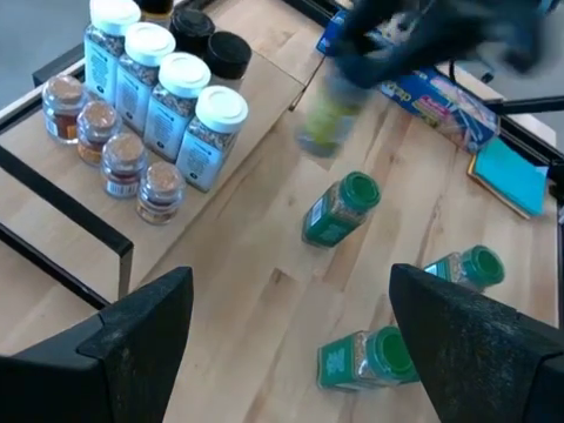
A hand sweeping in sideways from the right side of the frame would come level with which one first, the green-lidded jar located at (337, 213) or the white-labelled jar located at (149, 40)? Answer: the green-lidded jar
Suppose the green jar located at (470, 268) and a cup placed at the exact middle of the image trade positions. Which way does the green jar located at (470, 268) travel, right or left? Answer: left
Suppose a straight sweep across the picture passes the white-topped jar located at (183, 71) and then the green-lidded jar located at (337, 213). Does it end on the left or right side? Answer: right
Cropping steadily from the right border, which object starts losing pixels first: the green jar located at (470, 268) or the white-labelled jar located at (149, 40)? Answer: the green jar
